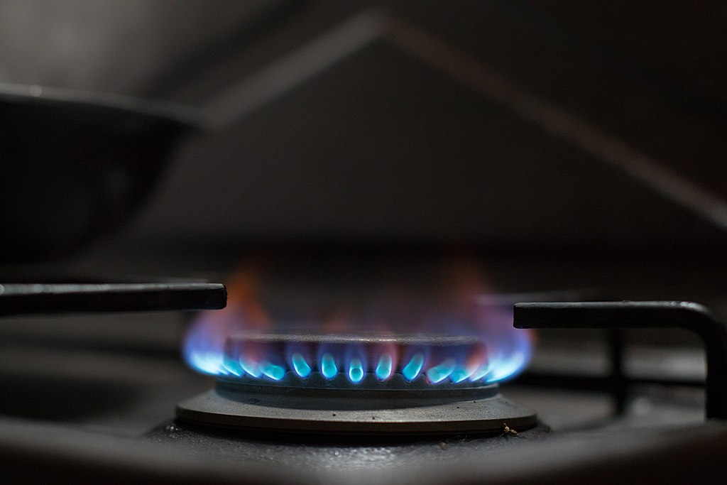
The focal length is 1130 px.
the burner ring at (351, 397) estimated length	9.9 cm.
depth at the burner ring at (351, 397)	31.5 cm.
